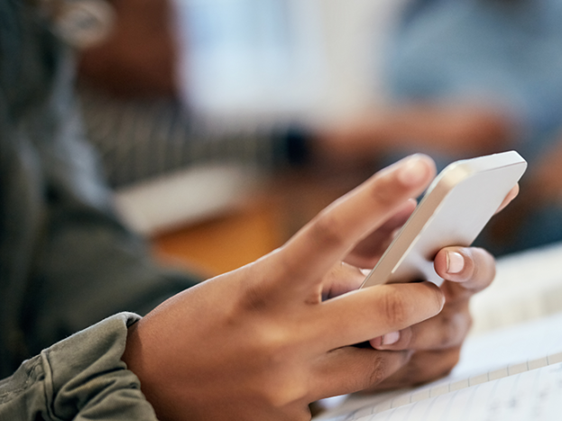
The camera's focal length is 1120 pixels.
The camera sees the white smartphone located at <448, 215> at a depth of 0.42m.
